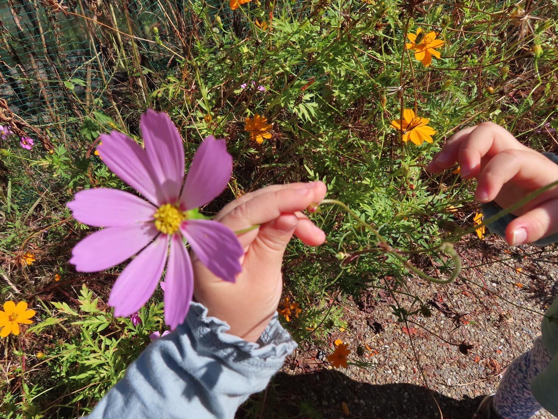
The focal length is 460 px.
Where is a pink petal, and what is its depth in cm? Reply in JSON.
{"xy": [178, 283], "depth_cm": 18.4}
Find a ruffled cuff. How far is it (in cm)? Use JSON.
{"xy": [237, 346], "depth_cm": 21.7}
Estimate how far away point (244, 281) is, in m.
0.214
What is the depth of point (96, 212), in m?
0.186
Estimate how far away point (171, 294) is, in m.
0.181
